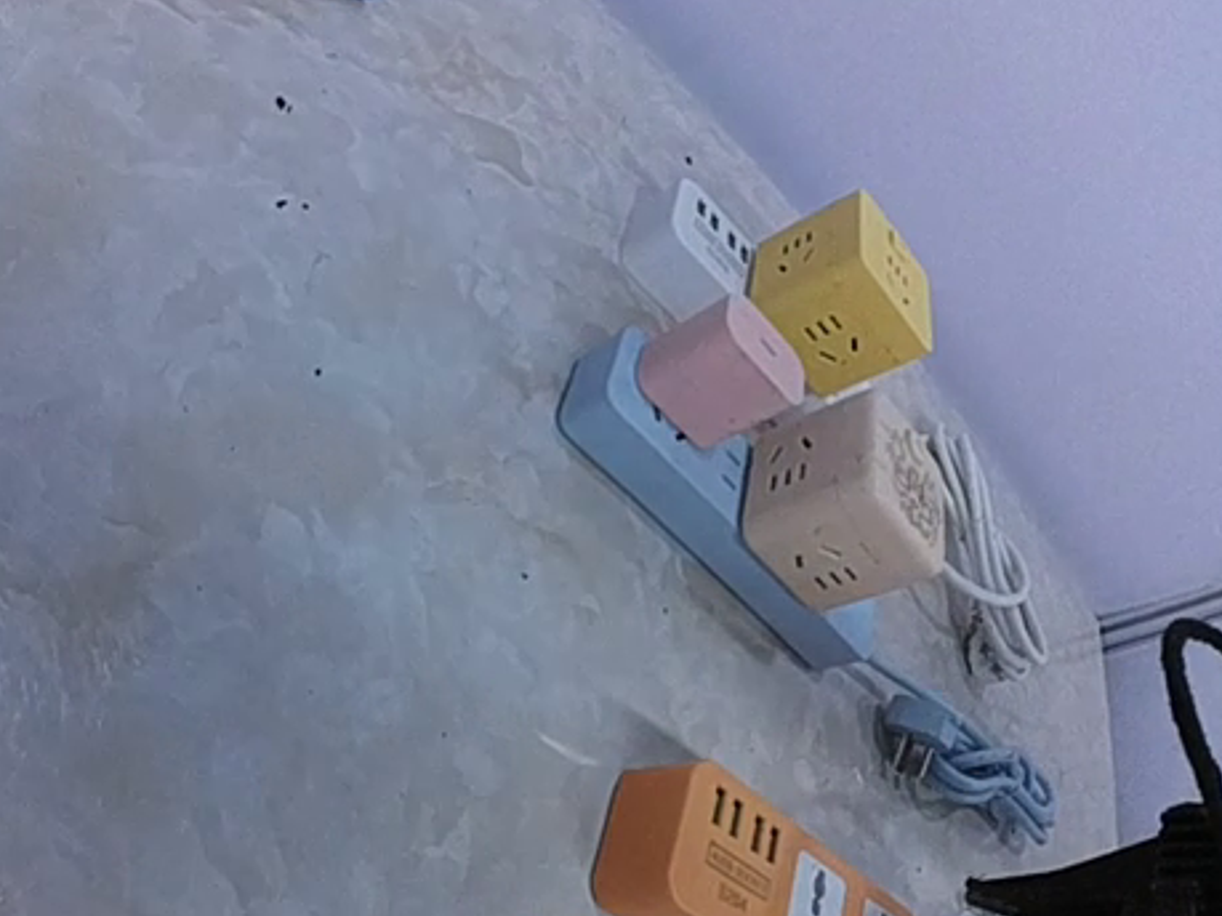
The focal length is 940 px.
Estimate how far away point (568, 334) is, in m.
0.350
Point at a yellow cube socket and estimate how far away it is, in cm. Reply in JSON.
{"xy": [837, 280], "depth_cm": 35.8}
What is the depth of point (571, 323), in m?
0.352
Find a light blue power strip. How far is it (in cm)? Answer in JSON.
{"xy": [682, 485], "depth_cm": 32.8}
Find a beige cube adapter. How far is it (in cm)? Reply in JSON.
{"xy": [842, 493], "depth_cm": 30.5}
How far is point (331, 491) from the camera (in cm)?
25.2
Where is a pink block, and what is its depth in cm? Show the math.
Location: (717, 374)
Edges: (658, 408), (783, 338)
Size in pixels = sqrt((783 - 658)^2 + (408 - 338)^2) = 143 px
Physical size: about 5.0 cm
Depth = focal length * physical size / size in pixels = 940 * 5.0 / 143 = 32.9 cm
